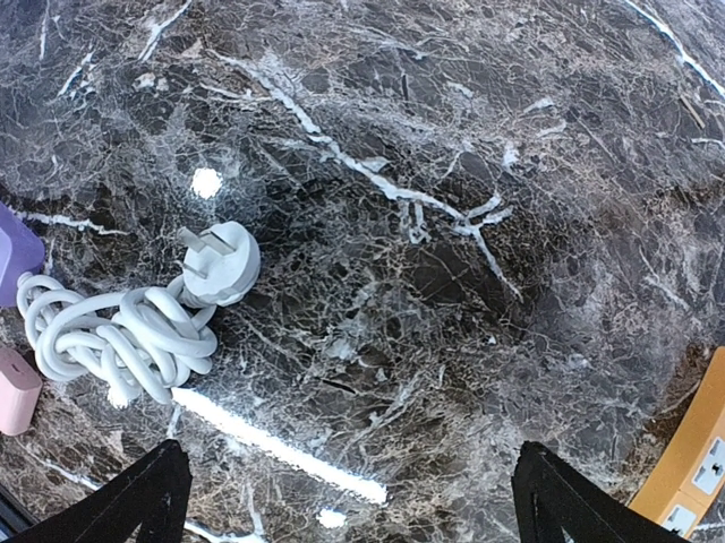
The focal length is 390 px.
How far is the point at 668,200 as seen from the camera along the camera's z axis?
19.1 centimetres

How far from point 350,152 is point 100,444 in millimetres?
231

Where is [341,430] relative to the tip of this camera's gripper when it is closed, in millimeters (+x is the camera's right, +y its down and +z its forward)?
(-6, 30, 96)

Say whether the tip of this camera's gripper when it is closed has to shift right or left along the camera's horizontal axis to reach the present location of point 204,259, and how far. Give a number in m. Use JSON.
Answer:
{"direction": "left", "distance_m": 0.060}

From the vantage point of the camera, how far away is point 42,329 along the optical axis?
0.545 feet

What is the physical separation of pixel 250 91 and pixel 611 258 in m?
0.228

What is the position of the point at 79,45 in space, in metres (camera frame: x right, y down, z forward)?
(-0.201, -0.168, 0.205)

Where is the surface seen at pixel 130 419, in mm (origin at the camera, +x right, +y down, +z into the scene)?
(-129, 86, 192)

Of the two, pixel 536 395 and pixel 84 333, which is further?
pixel 536 395

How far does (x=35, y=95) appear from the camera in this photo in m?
0.204

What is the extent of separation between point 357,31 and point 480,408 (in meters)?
0.224

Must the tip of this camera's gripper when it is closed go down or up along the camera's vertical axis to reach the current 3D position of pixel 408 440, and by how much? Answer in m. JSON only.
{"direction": "down", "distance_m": 0.036}

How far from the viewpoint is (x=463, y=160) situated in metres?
0.195

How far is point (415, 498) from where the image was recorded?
0.187 metres

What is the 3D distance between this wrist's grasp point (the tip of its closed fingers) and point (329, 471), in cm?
11.0

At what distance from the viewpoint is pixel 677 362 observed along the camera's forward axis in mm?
186

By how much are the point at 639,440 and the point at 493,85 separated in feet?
0.783

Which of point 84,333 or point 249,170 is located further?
point 249,170

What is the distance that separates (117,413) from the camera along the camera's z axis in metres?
0.192

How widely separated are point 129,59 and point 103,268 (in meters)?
0.140

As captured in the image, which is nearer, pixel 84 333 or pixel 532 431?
pixel 84 333

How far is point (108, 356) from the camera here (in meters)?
0.150

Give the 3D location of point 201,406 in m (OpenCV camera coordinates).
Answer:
(-0.082, 0.073, 0.191)

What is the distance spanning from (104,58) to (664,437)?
45.9 cm

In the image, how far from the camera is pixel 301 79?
0.651ft
